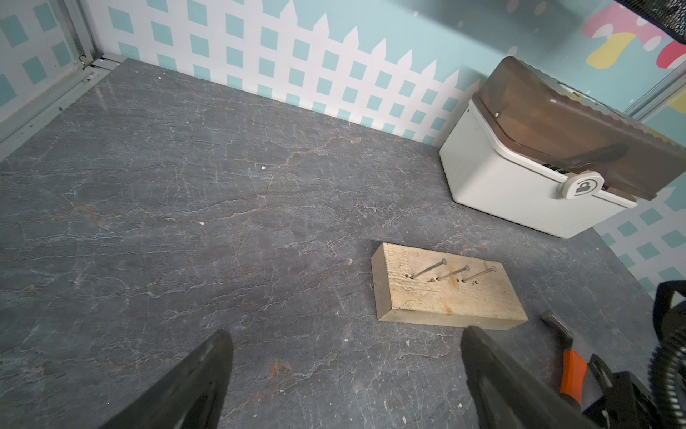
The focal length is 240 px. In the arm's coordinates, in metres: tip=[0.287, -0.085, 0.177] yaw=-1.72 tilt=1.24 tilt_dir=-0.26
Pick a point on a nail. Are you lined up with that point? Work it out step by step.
Nail: at (444, 262)
Spot straight below the gripper: (286, 402)
Offset right in the image ~ 0.159 m
Offset up in the image ~ 0.125 m
Image right, in the arm's axes = (cos(yaw), sin(yaw)) = (cos(-1.72), sin(-1.72)) = (-0.149, -0.989)
Image up, in the arm's axes = (-sin(yaw), cos(yaw)) = (0.989, -0.149)
Move = offset right * image right + offset up * image up = 0.159 * (-0.149, -0.989) + 0.125 * (0.989, -0.149) = (0.100, -0.176) m
Target = tip + move = (0.287, -0.085) + (0.100, -0.176) = (0.387, -0.261) m
Length of the move = sqrt(0.100**2 + (-0.176)**2) = 0.202 m
Lined up (within 0.02 m)? 0.202 >= 0.02, so no
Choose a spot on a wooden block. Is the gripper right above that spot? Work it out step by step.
Wooden block: at (482, 302)
Spot straight below the gripper: (286, 402)
Offset right in the image ~ 0.224 m
Offset up in the image ~ 0.098 m
Image right, in the arm's axes = (cos(yaw), sin(yaw)) = (cos(-1.72), sin(-1.72)) = (-0.149, -0.989)
Image up, in the arm's axes = (-sin(yaw), cos(yaw)) = (0.989, -0.149)
Move = offset right * image right + offset up * image up = 0.224 * (-0.149, -0.989) + 0.098 * (0.989, -0.149) = (0.064, -0.236) m
Target = tip + move = (0.287, -0.085) + (0.064, -0.236) = (0.351, -0.321) m
Length of the move = sqrt(0.064**2 + (-0.236)**2) = 0.245 m
Lined up (within 0.02 m)? 0.245 >= 0.02, so no
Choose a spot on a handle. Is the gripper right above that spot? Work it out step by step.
Handle: at (575, 364)
Spot straight below the gripper: (286, 402)
Offset right in the image ~ 0.379 m
Offset up in the image ~ 0.050 m
Image right, in the arm's axes = (cos(yaw), sin(yaw)) = (cos(-1.72), sin(-1.72)) = (-0.149, -0.989)
Image up, in the arm's axes = (-sin(yaw), cos(yaw)) = (0.989, -0.149)
Move = offset right * image right + offset up * image up = 0.379 * (-0.149, -0.989) + 0.050 * (0.989, -0.149) = (-0.007, -0.382) m
Target = tip + move = (0.287, -0.085) + (-0.007, -0.382) = (0.280, -0.467) m
Length of the move = sqrt((-0.007)**2 + (-0.382)**2) = 0.382 m
Lined up (within 0.02 m)? 0.382 >= 0.02, so no
